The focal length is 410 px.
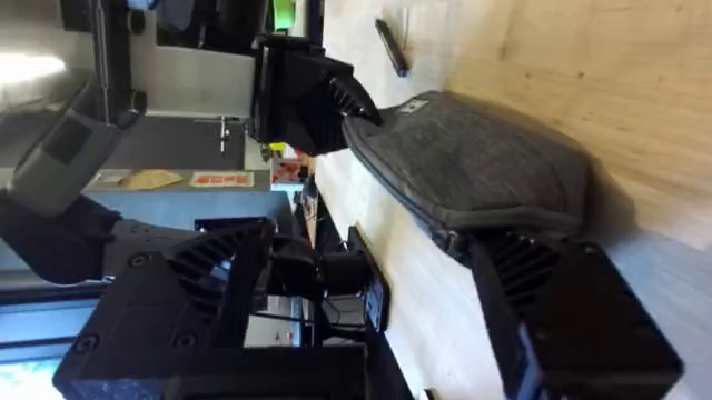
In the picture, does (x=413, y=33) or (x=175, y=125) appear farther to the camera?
(x=175, y=125)

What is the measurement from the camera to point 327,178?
0.930 metres

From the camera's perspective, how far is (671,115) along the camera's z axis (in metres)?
0.175

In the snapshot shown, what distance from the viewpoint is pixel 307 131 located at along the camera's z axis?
380 millimetres

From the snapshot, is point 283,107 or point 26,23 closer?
point 283,107

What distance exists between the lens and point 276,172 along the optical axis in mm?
2091

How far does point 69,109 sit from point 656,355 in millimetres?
507

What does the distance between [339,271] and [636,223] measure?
0.427 metres

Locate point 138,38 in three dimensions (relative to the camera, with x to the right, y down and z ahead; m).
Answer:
(-0.181, -0.127, 0.330)

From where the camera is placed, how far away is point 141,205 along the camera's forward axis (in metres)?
3.313

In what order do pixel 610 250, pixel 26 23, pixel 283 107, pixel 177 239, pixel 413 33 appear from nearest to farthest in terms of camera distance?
1. pixel 610 250
2. pixel 283 107
3. pixel 413 33
4. pixel 177 239
5. pixel 26 23

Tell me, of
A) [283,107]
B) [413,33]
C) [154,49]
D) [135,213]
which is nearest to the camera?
[154,49]

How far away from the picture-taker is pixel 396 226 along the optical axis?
50.4 cm

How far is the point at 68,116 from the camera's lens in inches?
16.49

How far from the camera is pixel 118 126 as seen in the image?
1.144 feet

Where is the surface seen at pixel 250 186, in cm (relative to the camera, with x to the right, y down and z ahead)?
(-99.1, -7.5, 367.1)

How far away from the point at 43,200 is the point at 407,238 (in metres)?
0.398

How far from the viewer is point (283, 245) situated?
22.75 inches

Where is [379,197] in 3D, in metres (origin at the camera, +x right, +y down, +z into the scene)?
(0.027, 0.004, 0.568)

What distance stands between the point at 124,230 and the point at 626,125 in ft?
1.711

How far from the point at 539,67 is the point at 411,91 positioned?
0.694ft

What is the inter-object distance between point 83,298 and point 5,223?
461.7 cm

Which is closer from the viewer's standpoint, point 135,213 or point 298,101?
point 298,101
